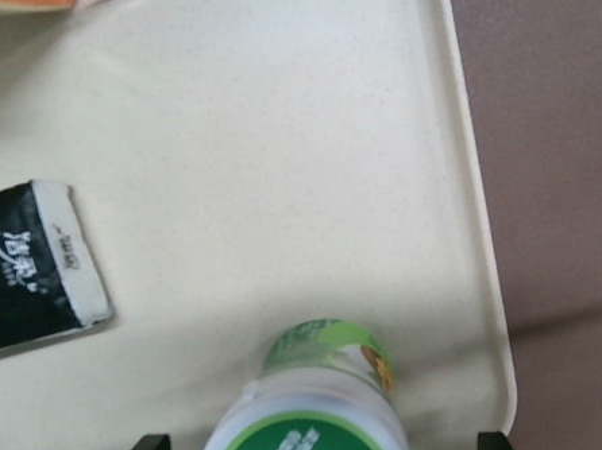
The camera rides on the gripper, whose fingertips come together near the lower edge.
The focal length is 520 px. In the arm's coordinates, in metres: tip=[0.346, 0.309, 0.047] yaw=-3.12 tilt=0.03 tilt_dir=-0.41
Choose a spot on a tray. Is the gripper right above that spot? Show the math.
Tray: at (262, 139)
Spot straight below the gripper: (329, 437)
Gap right in the picture ~ -0.028 m
Gap up in the picture ~ 0.094 m
Picture right, in the arm's axes = (cos(yaw), sin(yaw)) = (cos(-3.12), sin(-3.12)) = (-1.000, -0.022)
Picture up, in the arm's axes = (-sin(yaw), cos(yaw)) = (0.022, -1.000)
Move = gap right * picture right + gap up * picture up = -0.028 * (-1.000, -0.022) + 0.094 * (0.022, -1.000) = (0.030, -0.093) m
Goal = tip + move = (0.346, 0.309) + (0.030, -0.093) = (0.376, 0.216) m
Distance to move = sqrt(0.030**2 + (-0.093)**2) = 0.098 m
Lined up (within 0.02 m)? 0.098 >= 0.02, so no
